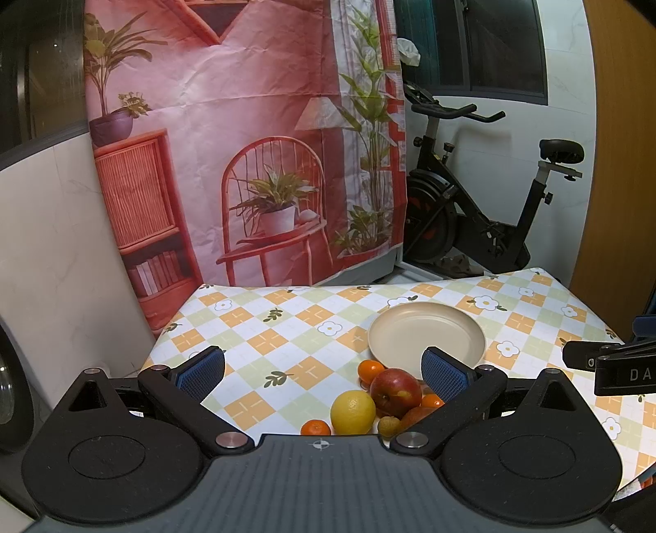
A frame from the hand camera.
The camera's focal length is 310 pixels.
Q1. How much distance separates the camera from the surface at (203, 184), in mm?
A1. The depth of the surface at (203, 184) is 824 mm.

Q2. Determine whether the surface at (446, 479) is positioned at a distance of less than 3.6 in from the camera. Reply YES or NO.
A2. YES

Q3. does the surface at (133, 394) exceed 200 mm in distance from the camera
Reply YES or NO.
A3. NO

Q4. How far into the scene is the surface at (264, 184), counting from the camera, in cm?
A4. In camera coordinates, the surface at (264, 184) has a depth of 95.8 cm.

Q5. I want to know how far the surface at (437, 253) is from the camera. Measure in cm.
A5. The distance between the lens and the surface at (437, 253) is 153.8 cm.

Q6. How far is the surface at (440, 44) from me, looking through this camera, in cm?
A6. The surface at (440, 44) has a depth from the camera of 138.1 cm.

